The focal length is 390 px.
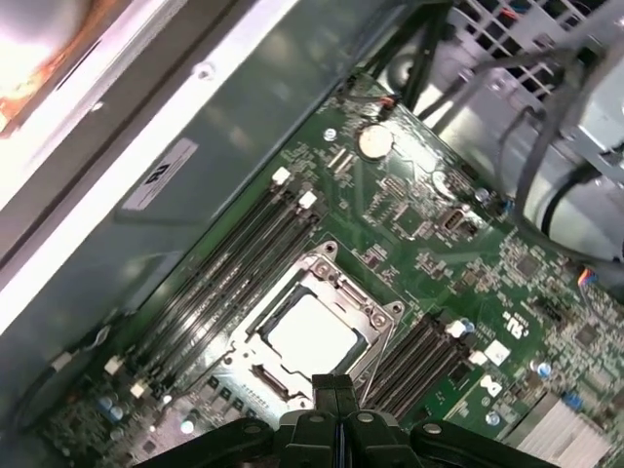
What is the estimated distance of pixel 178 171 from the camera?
0.137 metres

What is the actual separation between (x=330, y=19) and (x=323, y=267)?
0.434ft

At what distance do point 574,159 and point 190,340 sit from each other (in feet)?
0.891

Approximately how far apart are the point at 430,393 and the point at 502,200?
127mm

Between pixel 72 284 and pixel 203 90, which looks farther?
pixel 72 284

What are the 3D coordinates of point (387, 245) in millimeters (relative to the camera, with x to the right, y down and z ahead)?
(48, 4, 239)

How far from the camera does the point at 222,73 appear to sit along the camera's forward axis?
8.8cm

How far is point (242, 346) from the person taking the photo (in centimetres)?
23.7

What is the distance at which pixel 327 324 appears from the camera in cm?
23.2

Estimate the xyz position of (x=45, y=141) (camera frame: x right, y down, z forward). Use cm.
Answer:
(-17.8, -6.4, 25.7)

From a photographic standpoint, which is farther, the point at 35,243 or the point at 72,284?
the point at 72,284

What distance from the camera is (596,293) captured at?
0.790 feet

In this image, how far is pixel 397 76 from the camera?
9.91 inches

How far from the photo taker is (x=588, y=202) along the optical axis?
0.827 feet

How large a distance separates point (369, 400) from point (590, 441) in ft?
0.448

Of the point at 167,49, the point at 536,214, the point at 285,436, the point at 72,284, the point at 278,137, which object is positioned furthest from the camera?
the point at 536,214

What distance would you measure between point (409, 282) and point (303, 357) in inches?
3.13

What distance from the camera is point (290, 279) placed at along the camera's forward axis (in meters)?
0.235

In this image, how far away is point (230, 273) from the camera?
237mm

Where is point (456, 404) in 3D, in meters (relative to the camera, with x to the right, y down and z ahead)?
(0.091, 0.103, 0.237)

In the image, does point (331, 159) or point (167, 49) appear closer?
point (167, 49)

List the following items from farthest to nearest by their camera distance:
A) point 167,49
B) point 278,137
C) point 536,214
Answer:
point 536,214 > point 278,137 > point 167,49

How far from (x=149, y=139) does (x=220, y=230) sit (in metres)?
0.153
